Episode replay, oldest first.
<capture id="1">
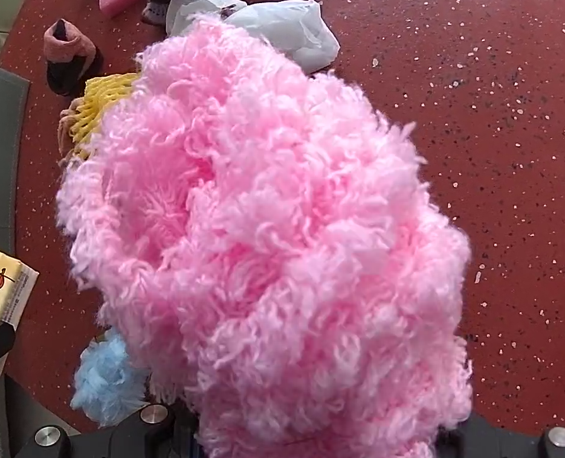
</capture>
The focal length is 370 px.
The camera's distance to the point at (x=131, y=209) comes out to 72 mm.
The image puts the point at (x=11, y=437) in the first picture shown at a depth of 963 mm.
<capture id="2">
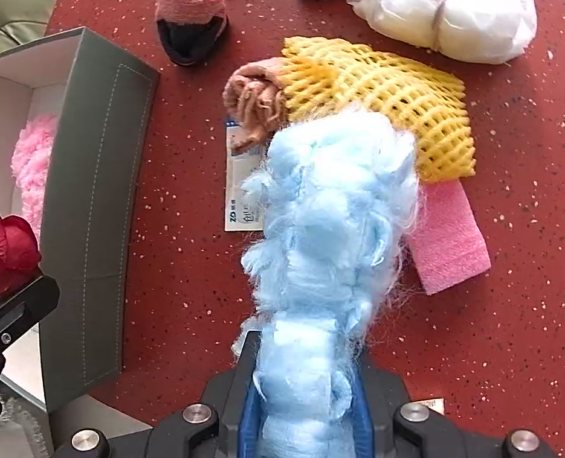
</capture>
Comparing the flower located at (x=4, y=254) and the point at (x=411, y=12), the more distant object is the point at (x=411, y=12).
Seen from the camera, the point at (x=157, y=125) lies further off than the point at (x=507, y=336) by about 79 mm.
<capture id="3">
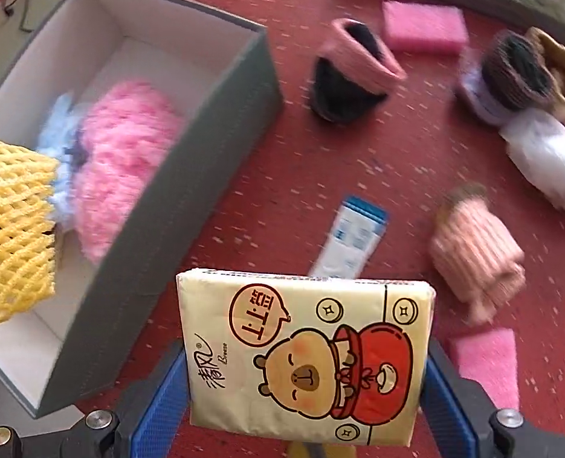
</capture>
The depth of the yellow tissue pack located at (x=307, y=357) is 96 mm.
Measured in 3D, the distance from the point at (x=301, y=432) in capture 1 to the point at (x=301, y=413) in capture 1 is 6 mm.
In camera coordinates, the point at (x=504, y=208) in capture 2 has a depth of 211 mm.
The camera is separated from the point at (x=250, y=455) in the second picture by 74 mm.
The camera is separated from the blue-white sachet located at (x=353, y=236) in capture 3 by 256 mm.
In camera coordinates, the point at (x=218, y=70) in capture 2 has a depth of 271 mm.
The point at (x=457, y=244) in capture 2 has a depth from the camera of 202 mm.
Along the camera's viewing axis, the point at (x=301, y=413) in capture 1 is 61 mm out.
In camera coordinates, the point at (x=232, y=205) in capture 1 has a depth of 64 mm.
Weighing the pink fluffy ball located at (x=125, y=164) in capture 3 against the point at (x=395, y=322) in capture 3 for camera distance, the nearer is the point at (x=395, y=322) in capture 3.
